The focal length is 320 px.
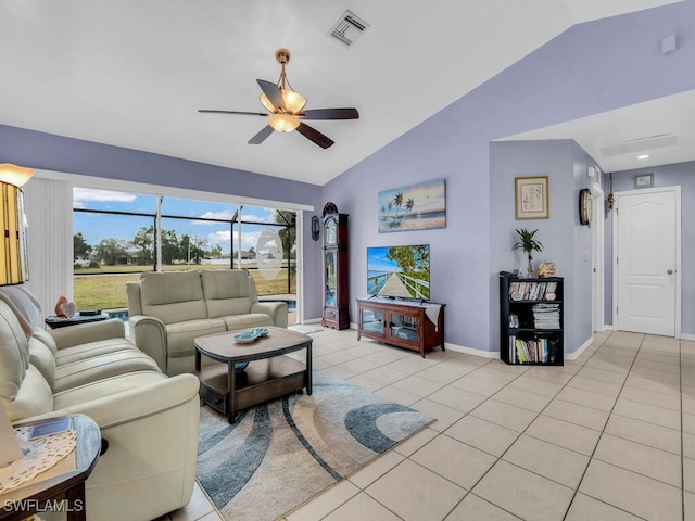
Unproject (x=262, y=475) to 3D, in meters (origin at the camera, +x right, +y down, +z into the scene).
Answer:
(-0.47, 1.18, 1.78)

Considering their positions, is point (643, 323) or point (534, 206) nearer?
point (534, 206)

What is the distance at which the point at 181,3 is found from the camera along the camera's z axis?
7.41ft

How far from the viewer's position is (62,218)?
3.62 metres

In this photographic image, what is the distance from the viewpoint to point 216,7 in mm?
2309

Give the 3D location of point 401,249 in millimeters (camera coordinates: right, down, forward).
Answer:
(713, -151, 4309)

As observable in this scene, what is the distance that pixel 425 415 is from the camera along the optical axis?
2.42 meters

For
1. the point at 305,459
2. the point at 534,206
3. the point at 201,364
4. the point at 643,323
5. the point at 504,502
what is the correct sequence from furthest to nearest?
the point at 643,323 → the point at 534,206 → the point at 201,364 → the point at 305,459 → the point at 504,502

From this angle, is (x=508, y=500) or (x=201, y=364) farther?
(x=201, y=364)

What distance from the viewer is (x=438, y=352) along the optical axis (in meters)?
4.03

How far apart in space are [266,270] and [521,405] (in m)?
4.23

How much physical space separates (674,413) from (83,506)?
3.60 metres

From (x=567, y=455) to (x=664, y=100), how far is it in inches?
116

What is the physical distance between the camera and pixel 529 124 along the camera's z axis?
3.43 metres

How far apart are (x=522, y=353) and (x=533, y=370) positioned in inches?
8.5

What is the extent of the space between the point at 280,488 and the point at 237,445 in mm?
518

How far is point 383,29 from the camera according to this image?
276cm

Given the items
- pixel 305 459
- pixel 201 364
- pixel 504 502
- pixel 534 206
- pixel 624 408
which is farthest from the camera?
pixel 534 206

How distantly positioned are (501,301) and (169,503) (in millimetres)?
3449

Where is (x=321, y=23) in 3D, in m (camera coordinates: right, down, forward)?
(-0.20, -1.87, 2.56)

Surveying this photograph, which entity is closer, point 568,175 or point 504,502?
point 504,502

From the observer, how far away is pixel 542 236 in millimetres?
3711

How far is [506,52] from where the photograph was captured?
129 inches
